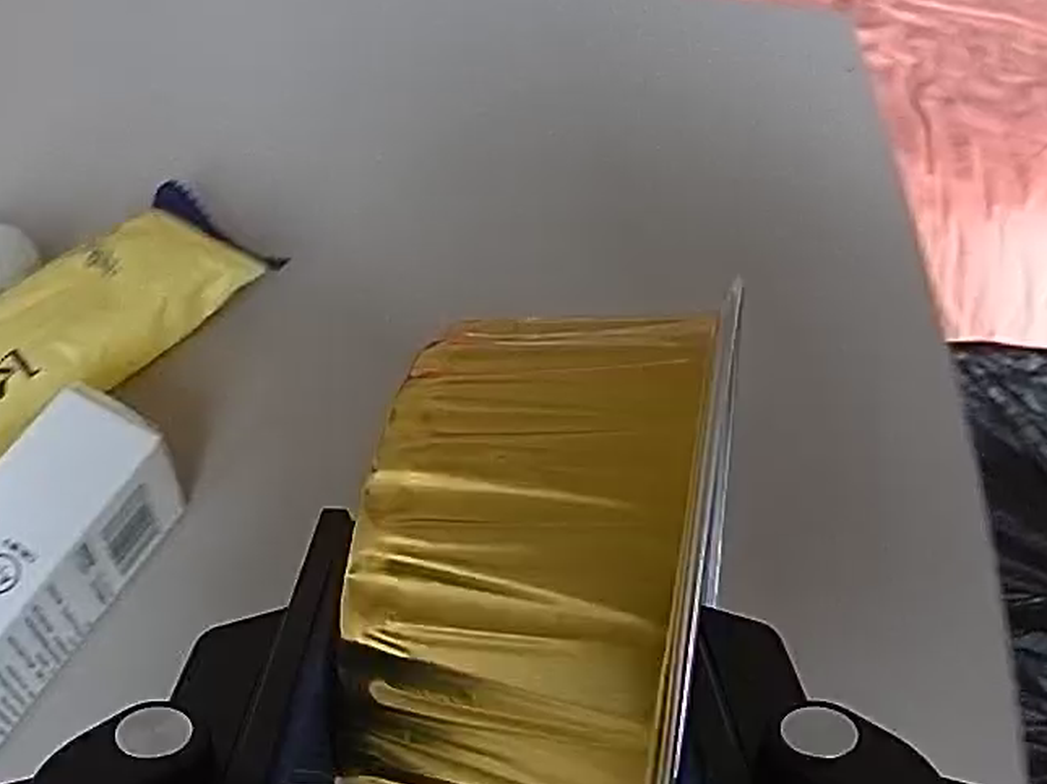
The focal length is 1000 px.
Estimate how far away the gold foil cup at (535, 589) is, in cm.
9.5
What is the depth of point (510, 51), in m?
0.32
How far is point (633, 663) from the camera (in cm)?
8.7
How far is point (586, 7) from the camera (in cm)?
34.1
